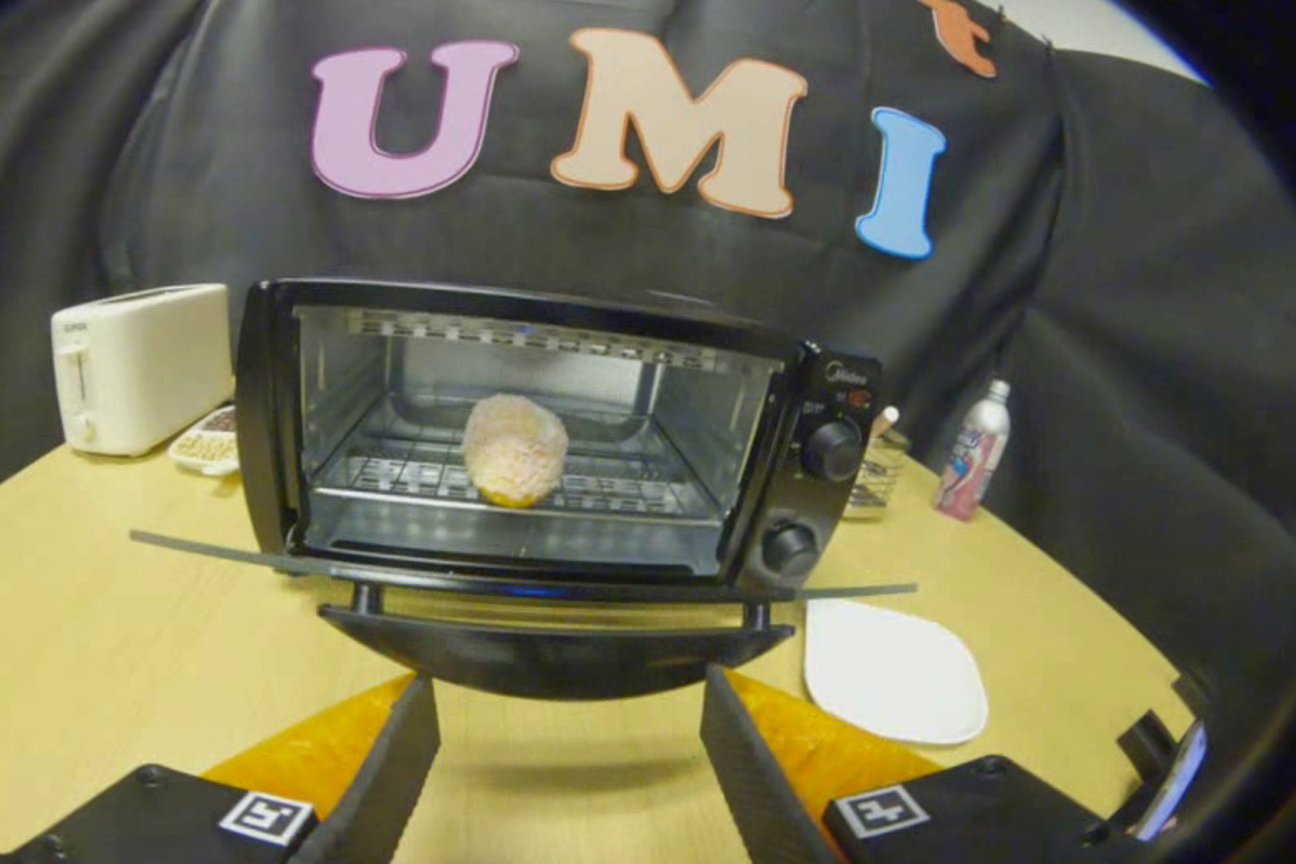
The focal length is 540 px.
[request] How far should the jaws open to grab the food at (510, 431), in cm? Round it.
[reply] The real width of the food at (510, 431) is roughly 5cm.
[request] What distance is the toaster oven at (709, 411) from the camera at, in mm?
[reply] The toaster oven at (709, 411) is at a depth of 358mm.
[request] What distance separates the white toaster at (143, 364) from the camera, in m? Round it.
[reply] Seen from the camera, the white toaster at (143, 364) lies at a depth of 0.37m.
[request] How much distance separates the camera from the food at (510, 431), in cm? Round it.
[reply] The food at (510, 431) sits 28cm from the camera.
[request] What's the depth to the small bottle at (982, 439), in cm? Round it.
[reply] The small bottle at (982, 439) is at a depth of 50cm.
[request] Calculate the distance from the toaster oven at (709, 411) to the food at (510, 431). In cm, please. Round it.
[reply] Taking depth into account, the toaster oven at (709, 411) and the food at (510, 431) are 15cm apart.
